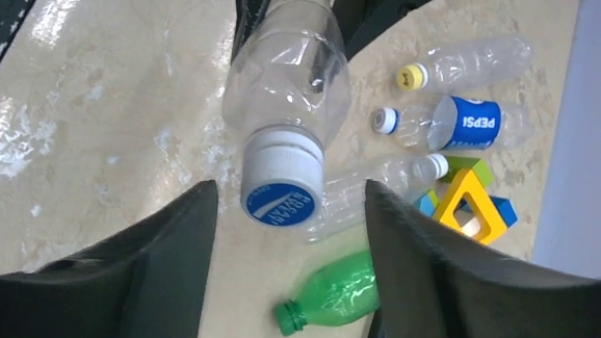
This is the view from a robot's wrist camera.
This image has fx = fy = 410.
Prompt: If a strip of tape covers one side edge of the picture far enough to hide the blue-labelled bottle at pixel (439, 122) but not the white bottle cap at pixel (282, 169), which edge is it on: left or right?
(a) right
(b) left
Response: a

Prompt: Mirror the photo across its vertical centre line. From the blue-labelled bottle at pixel (439, 122), which way is the white bottle cap at pixel (282, 169) now, right or left?
(a) right
(b) left
Response: a

Prompt: Should a stitched panorama frame go on the right or left edge to reveal more space on the green bottle at pixel (340, 293)'s side of the gripper?
(a) left
(b) right
Response: b

Prompt: Scanning the photo bottom row first and moving up, which gets encountered later, the green bottle at pixel (340, 293) or the white bottle cap at pixel (282, 169)?
(a) the white bottle cap
(b) the green bottle
Response: a

